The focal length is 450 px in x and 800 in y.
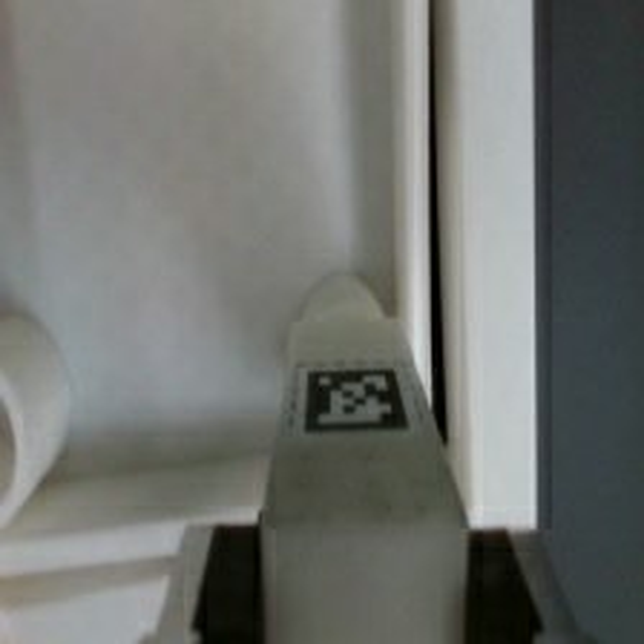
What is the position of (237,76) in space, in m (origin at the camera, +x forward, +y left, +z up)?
(0.148, 0.029, 0.044)

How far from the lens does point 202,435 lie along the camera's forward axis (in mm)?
163

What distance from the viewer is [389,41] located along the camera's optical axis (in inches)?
5.79

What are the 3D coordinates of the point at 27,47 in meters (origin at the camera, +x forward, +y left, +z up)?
(0.145, 0.096, 0.049)

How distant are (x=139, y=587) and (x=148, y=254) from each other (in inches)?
2.41

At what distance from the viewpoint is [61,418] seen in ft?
0.513

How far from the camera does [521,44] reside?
13.3cm

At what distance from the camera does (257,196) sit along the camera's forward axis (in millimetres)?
153

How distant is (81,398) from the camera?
16.1cm

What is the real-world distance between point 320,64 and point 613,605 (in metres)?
0.161

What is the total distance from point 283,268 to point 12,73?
9.3cm

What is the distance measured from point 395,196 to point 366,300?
0.022 m

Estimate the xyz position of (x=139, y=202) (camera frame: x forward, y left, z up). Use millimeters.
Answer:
(153, 63, 22)

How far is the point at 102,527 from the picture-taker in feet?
0.478

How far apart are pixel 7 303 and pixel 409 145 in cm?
14.0

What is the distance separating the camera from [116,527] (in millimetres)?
145

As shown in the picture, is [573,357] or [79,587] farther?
[573,357]

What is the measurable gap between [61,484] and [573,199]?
0.618 ft

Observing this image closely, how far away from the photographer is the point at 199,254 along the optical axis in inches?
6.12
